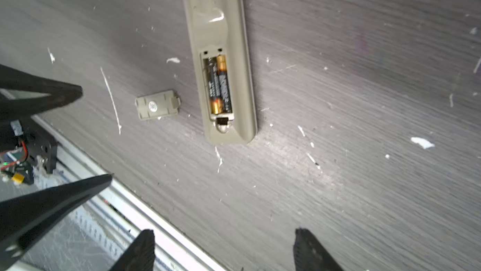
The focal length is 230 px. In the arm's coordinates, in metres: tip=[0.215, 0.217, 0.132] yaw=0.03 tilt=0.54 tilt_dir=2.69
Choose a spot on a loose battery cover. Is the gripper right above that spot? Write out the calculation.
Loose battery cover: at (157, 105)
Where the gripper would land: (290, 140)
Error right in the picture: about -0.143 m
Error up in the picture: about 0.016 m
Picture right, in the arm's axes = (cos(yaw), sin(yaw)) = (cos(0.03), sin(0.03)) = (1.000, 0.030)
Picture up, in the arm's axes = (-sin(yaw), cos(yaw)) = (-0.030, 1.000)
Move = error right * picture right + error up * picture up = -0.143 * (1.000, 0.030) + 0.016 * (-0.030, 1.000) = (-0.143, 0.012) m
Target = tip + move = (0.215, 0.217) + (-0.143, 0.012) = (0.072, 0.229) m
Length of the move = sqrt((-0.143)^2 + 0.012^2) = 0.144 m
Lined up (within 0.02 m)? 0.144 >= 0.02, so no
